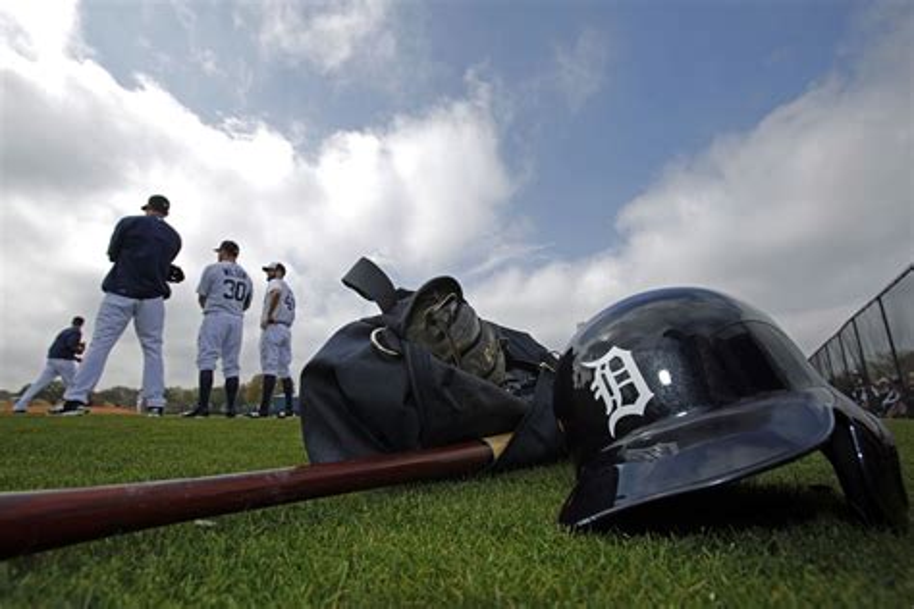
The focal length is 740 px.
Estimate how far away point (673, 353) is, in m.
0.68
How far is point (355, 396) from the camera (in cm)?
87.0
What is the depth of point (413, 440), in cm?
85.7
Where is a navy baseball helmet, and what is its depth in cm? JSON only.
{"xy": [704, 411], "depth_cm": 64.1}
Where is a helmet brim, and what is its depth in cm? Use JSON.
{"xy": [698, 453], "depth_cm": 55.5}
